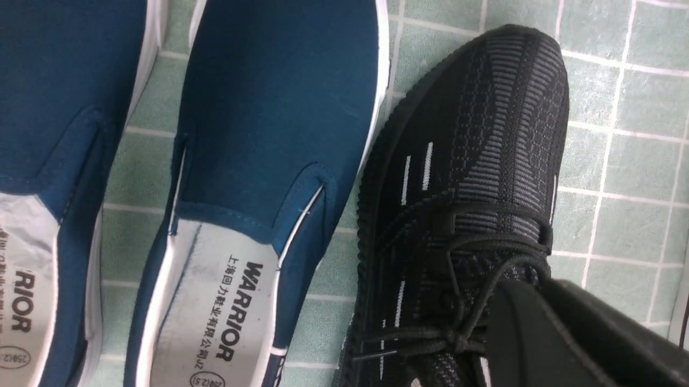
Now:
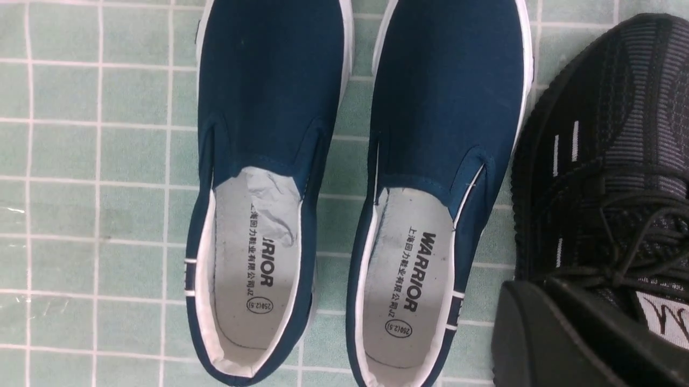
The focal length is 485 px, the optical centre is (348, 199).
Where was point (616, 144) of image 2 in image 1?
[471, 175]
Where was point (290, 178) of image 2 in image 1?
[32, 197]
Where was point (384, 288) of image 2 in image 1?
[191, 333]
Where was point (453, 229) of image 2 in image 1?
[277, 268]
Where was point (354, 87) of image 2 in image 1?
[167, 66]
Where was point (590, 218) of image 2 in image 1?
[437, 262]
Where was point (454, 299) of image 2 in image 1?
[272, 356]
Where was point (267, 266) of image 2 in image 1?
[22, 305]
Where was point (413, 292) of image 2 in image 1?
[229, 337]
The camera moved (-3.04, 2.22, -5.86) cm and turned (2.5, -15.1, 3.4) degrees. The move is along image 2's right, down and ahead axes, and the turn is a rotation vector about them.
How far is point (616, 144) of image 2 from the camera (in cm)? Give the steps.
Same point in image 1: (471, 175)
Lens distortion: small
Corrected for the turn = (471, 175) rotated by (-2.5, 15.1, -3.4) degrees = (619, 183)
Disparity in y = 183 - 144 = 39 px
Pixels from centre = 183 - 199 = -16 px
Depth = (focal length * move down - pixels from centre * move ahead) / disparity = (485 * 2.22 - (-16) * (-5.86)) / 39 = (1076.7 - 93.76) / 39 = 982.94 / 39 = 25.2 cm
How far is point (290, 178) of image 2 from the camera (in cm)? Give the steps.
Same point in image 1: (32, 197)
Lens distortion: small
Corrected for the turn = (32, 197) rotated by (-2.5, 15.1, -3.4) degrees = (191, 230)
Disparity in x = 191 - 290 = -99 px
Pixels from centre = 191 - 348 = -157 px
Depth = (focal length * move right - pixels from centre * move ahead) / disparity = (485 * (-3.04) - (-157) * (-5.86)) / (-99) = (-1474.4 - 920.02) / (-99) = -2394.42 / (-99) = 24.2 cm
